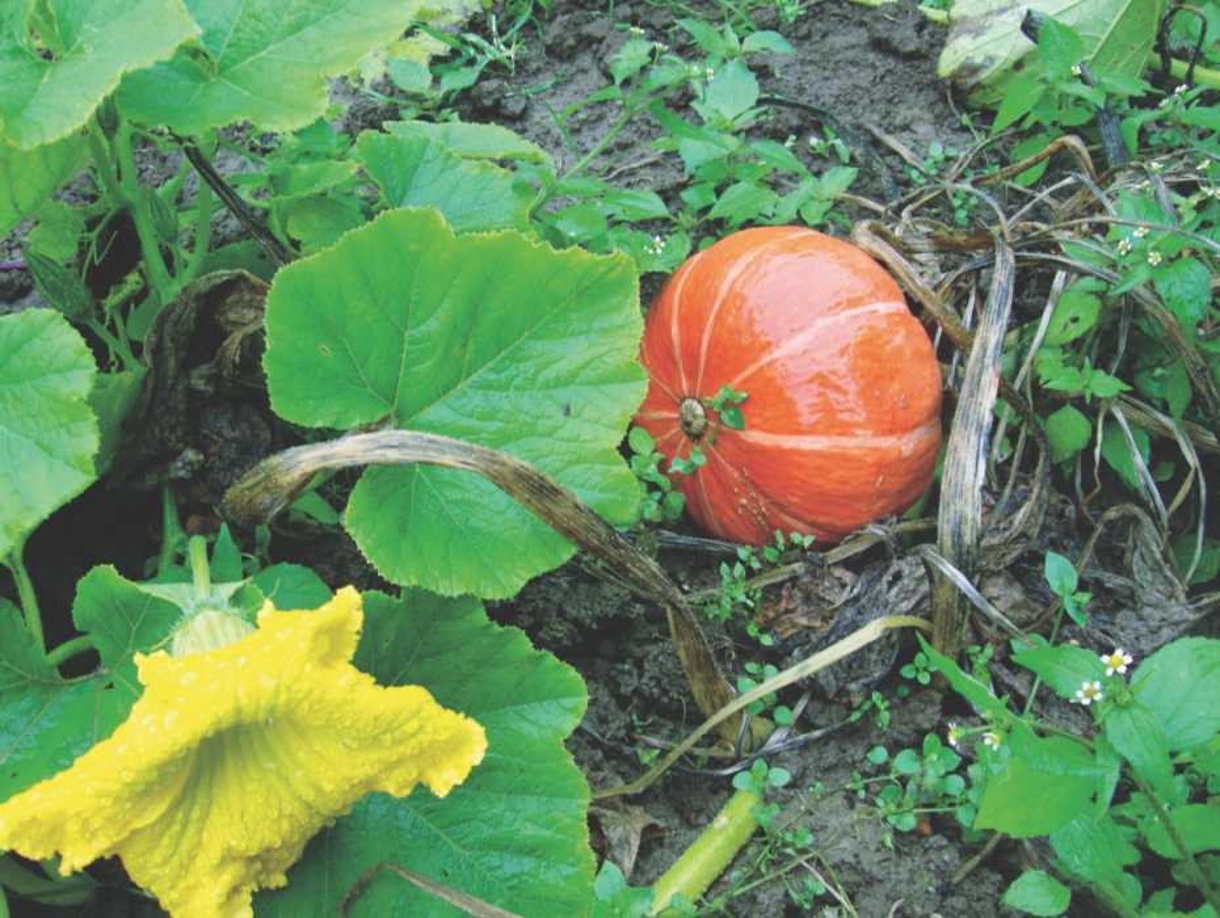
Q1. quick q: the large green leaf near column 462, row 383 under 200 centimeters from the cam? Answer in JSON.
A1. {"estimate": true}

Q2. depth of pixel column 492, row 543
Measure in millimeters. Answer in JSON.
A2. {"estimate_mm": 634}

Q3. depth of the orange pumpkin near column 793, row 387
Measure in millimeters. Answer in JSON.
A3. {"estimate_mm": 798}

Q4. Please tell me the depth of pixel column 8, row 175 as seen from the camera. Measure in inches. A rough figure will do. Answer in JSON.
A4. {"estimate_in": 26}

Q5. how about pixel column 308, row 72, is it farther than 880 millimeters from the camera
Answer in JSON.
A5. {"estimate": false}

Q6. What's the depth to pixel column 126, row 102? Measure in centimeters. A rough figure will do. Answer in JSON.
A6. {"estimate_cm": 65}

